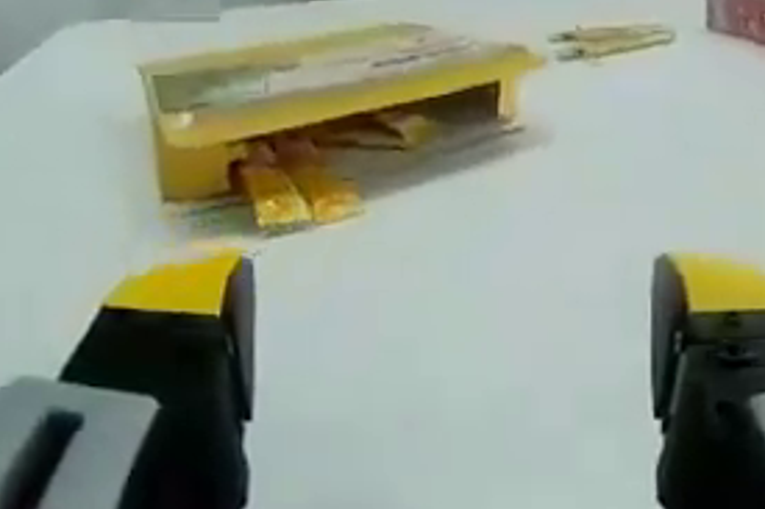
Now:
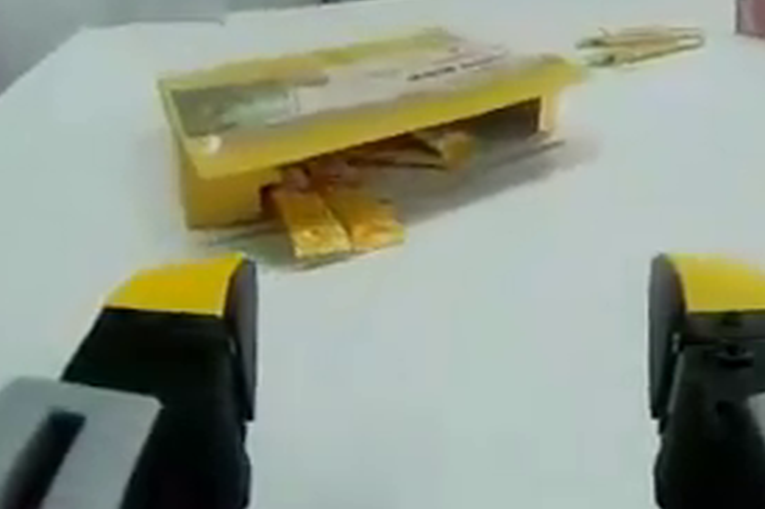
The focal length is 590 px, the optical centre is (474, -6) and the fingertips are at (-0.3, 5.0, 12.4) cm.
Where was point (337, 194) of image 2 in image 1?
[302, 171]
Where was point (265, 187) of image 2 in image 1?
[234, 163]
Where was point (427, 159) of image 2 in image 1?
[390, 142]
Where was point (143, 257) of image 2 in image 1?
[130, 245]
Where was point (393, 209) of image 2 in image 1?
[354, 186]
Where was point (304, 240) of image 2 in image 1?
[266, 209]
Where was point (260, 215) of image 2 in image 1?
[229, 189]
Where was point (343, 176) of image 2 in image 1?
[308, 155]
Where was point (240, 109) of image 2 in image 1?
[214, 91]
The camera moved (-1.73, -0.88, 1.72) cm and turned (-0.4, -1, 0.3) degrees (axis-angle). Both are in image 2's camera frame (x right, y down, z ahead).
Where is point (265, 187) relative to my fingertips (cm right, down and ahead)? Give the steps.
Same point in image 1: (234, 163)
Lens distortion: noticeable, but triangulation still works here
Without the rotation = (234, 163) rotated by (0.4, 1, -0.3) degrees = (247, 159)
Parallax in y = 159 − 187 = -28 px
Pixels from centre = 159 − (-6) = 165 px
Depth = (focal length × move down − pixels from centre × move ahead) / parallax = (590 × (-0.88) − 165 × 1.72) / (-28) = (-519.2 − 283.8) / (-28) = -803 / (-28) = 28.7 cm
Right of the camera ≈ -11.1 cm
Down from the camera ≈ 10.2 cm
Offset = (right, down, depth) − fingertips = (-11.1, 10.2, 28.7) − (-0.3, 5.0, 12.4) = (-10.8, 5.2, 16.3) cm
If I closed now, would that point be between the fingertips? no
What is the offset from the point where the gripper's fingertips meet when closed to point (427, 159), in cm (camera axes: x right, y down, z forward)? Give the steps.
Same point in image 1: (390, 142)
Lens distortion: small
Without the rotation = (390, 142) rotated by (0.4, 1, -0.3) degrees = (401, 138)
Parallax in x = 401 − 427 = -26 px
Pixels from centre = 401 − 474 = -73 px
Depth = (focal length × move right − pixels from centre × move ahead) / parallax = (590 × (-1.73) − (-73) × 1.72) / (-26) = (-1020.7 − (-125.56)) / (-26) = -895.14 / (-26) = 34.4 cm
Right of the camera ≈ -2.9 cm
Down from the camera ≈ 9.9 cm
Offset = (right, down, depth) − fingertips = (-2.9, 9.9, 34.4) − (-0.3, 5.0, 12.4) = (-2.6, 4.9, 22.0) cm
If I closed now, would that point be between the fingertips? no
